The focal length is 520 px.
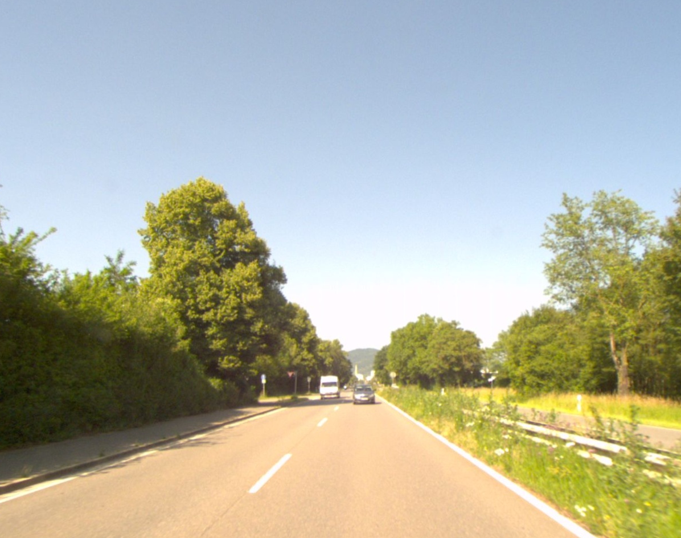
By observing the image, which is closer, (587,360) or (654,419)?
(654,419)

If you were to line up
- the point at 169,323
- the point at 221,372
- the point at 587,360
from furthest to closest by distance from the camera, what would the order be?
the point at 587,360 → the point at 221,372 → the point at 169,323

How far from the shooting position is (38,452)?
12590 millimetres

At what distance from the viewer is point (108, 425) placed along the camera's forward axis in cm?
1670

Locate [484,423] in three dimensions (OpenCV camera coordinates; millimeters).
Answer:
(3595, 3824, 12302)

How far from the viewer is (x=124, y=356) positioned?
63.1 feet

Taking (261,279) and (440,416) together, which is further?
(261,279)

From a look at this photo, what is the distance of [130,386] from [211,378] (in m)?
15.3

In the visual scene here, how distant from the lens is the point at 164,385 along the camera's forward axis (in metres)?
21.6

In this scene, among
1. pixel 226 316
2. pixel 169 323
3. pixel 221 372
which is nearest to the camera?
pixel 169 323

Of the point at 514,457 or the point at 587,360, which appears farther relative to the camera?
the point at 587,360

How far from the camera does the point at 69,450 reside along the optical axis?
42.8ft

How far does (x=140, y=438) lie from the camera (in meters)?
15.7

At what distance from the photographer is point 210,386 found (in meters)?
28.3

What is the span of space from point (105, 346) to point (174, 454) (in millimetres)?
6262

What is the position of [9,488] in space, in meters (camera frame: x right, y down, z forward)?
(-5.57, 3.67, 8.30)

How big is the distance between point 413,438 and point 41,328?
413 inches

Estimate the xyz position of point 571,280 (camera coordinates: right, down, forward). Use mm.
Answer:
(14941, 840, 33705)

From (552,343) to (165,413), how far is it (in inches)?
1304

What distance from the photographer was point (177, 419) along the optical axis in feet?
74.2

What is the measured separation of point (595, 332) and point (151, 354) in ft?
136

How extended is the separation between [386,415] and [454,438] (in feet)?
38.6

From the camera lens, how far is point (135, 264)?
34561mm
